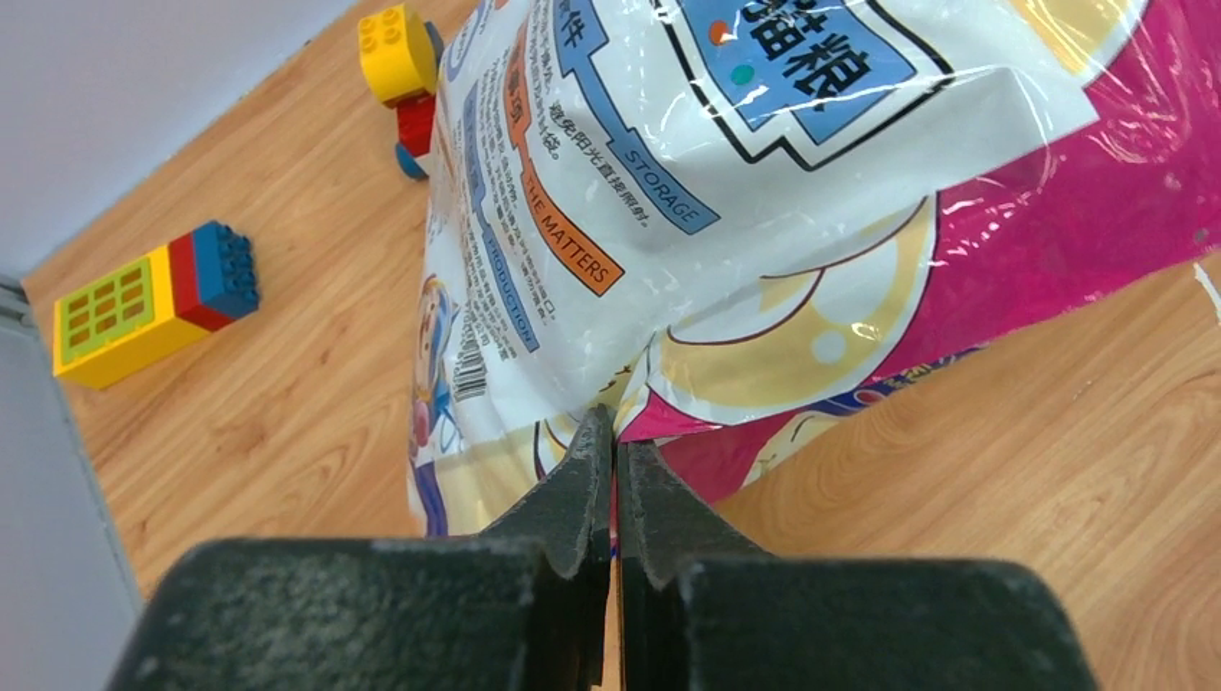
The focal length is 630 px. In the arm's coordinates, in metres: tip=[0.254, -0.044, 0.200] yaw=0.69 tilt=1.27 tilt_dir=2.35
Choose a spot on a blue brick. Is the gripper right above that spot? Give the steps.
Blue brick: at (226, 279)
Going straight down, the gripper lands at: (615, 424)
Offset right in the picture: about -0.321 m
Offset up in the picture: about 0.158 m
Picture right, in the arm's axes = (cos(yaw), sin(yaw)) = (cos(0.69), sin(0.69)) = (0.771, 0.637)
Picture up, in the arm's axes = (-sin(yaw), cos(yaw)) = (-0.637, 0.771)
Move = offset right * picture right + offset up * picture up = -0.321 * (0.771, 0.637) + 0.158 * (-0.637, 0.771) = (-0.348, -0.083) m
Target = tip + move = (0.254, -0.044) + (-0.348, -0.083) = (-0.094, -0.127) m
Length of the move = sqrt((-0.348)^2 + (-0.083)^2) = 0.358 m
Lined up (within 0.02 m)? 0.358 >= 0.02, so no
